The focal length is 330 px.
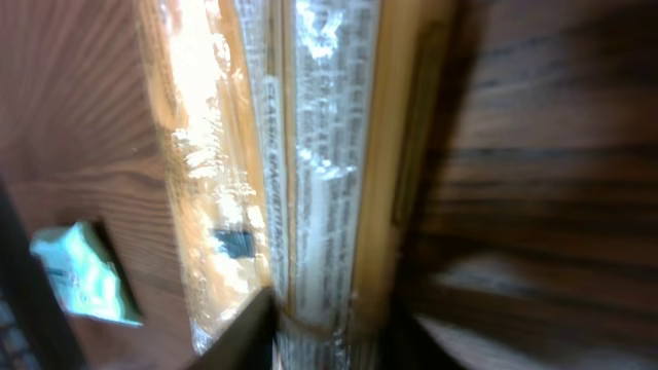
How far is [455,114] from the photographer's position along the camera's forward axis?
0.07 m

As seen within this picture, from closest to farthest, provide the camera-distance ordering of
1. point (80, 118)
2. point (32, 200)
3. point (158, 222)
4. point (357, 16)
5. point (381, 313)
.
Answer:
point (357, 16) → point (381, 313) → point (158, 222) → point (80, 118) → point (32, 200)

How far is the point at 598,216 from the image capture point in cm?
6.5

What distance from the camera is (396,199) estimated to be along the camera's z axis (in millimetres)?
74

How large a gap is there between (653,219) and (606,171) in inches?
0.45

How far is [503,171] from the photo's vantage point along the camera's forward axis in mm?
72

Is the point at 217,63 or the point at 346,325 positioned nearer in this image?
the point at 346,325

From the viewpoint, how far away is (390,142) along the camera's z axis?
0.07 meters

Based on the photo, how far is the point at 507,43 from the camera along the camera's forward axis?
65mm

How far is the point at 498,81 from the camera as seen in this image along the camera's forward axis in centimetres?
6.8

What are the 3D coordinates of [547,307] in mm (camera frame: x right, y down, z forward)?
(51, 29, 76)

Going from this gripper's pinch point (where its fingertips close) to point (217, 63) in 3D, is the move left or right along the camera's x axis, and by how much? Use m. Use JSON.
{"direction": "left", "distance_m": 0.030}

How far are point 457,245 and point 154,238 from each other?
0.17m

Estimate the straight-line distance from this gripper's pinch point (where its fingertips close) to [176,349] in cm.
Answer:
18.6

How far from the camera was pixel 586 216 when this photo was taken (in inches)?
2.60

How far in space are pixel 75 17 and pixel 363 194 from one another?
0.607 feet

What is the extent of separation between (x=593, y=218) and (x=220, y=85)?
95 millimetres

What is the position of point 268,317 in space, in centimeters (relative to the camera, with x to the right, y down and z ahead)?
(-1.4, 3.2, 7.9)

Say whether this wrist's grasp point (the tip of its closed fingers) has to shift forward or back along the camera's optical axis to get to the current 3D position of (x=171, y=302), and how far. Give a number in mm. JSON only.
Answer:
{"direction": "forward", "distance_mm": 111}

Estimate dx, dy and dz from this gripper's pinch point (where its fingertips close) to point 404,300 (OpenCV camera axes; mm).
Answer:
(24, 0, 5)

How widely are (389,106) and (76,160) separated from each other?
0.811 ft

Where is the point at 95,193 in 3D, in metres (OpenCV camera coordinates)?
(-0.158, 0.007, 0.226)

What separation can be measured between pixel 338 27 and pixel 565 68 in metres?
0.04

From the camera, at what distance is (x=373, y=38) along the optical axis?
0.06m

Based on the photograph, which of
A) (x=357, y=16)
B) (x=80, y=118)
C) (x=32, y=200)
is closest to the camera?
(x=357, y=16)

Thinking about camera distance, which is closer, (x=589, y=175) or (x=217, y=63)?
(x=589, y=175)

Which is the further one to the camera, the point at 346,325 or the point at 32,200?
the point at 32,200
